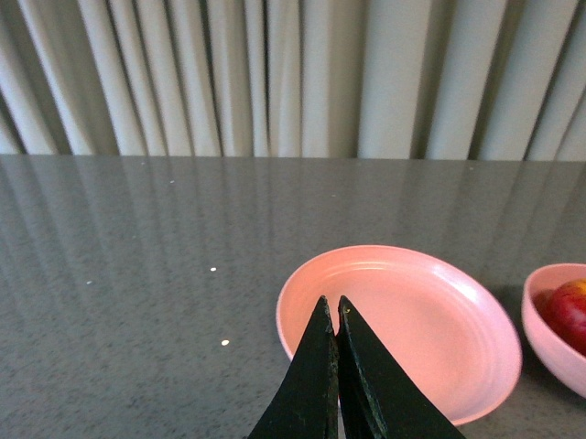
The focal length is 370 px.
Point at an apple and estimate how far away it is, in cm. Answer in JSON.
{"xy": [562, 306], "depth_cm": 28.9}
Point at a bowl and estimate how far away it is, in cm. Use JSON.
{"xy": [449, 333], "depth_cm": 32.3}
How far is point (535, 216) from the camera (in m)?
0.521
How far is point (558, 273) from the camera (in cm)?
32.5
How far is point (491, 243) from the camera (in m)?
0.456
